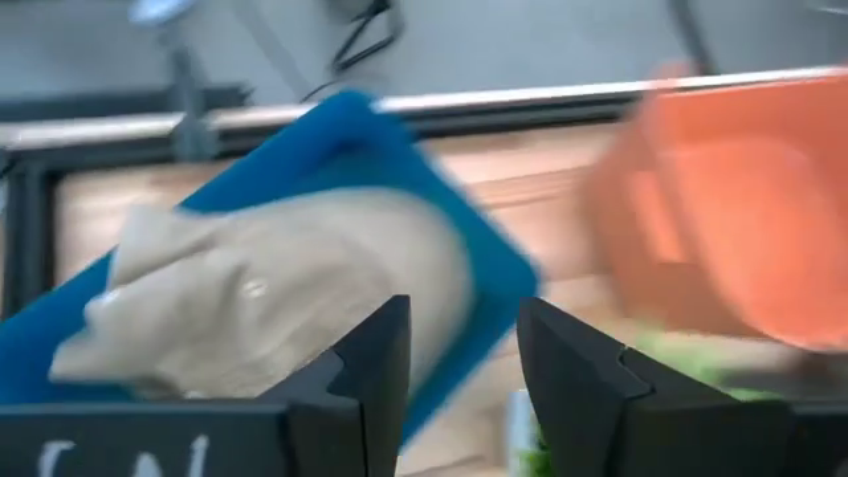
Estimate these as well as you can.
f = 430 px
After a vertical cut through the gripper's center, which piece, right or left, should I keep to hold on to the beige hat?
left
If a marble started at the beige hat and rolled straight toward the left edge of the photo, would it cross the photo's centre line?
no
